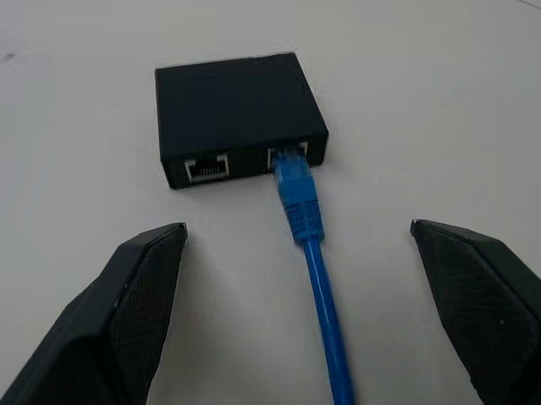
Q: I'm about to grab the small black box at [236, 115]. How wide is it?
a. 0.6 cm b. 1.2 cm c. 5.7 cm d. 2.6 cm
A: c
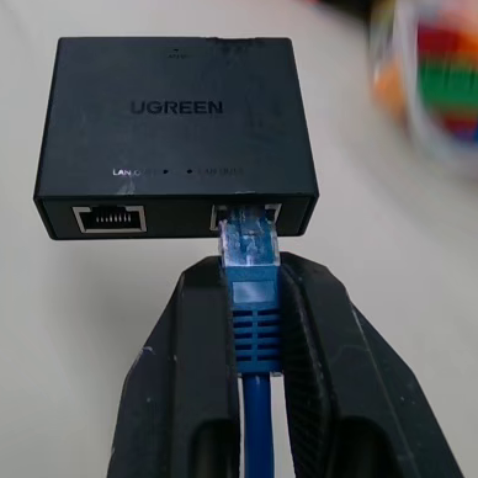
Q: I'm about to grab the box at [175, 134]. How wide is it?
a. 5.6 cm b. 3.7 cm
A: a
